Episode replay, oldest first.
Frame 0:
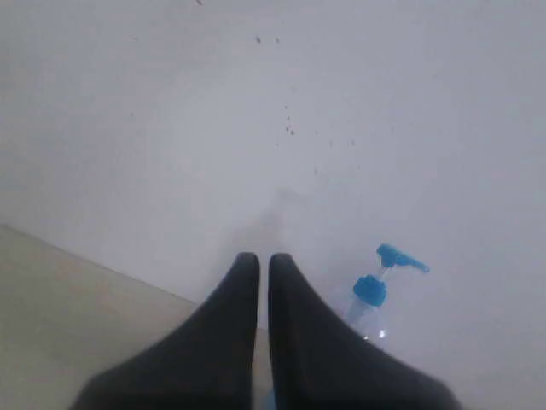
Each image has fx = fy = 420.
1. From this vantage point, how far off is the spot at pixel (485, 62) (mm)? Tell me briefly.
Roughly 534 mm.
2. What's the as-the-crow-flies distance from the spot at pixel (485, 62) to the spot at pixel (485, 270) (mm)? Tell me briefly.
Approximately 296 mm.
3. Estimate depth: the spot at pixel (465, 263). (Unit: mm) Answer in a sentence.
That's 617 mm.
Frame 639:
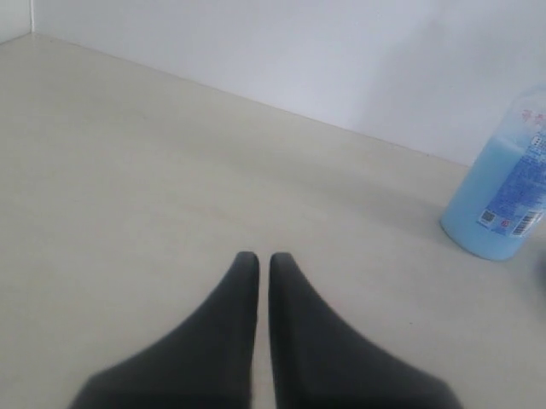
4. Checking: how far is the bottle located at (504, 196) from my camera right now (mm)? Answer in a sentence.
It's about 446 mm away.
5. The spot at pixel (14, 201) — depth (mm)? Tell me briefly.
377 mm.
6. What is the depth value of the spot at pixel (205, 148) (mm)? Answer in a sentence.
I'd estimate 538 mm.
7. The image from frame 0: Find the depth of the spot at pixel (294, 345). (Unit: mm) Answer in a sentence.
I'd estimate 70 mm.
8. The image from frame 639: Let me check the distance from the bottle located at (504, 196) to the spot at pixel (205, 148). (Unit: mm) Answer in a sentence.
It's about 347 mm.
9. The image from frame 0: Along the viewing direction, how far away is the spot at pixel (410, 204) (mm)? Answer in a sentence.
It's about 600 mm away.
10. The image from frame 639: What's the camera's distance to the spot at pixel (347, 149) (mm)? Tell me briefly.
Maybe 639 mm.
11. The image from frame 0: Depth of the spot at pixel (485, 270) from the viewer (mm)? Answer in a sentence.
I'd say 621 mm.
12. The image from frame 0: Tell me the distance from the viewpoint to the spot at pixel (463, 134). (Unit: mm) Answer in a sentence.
I'd say 571 mm.
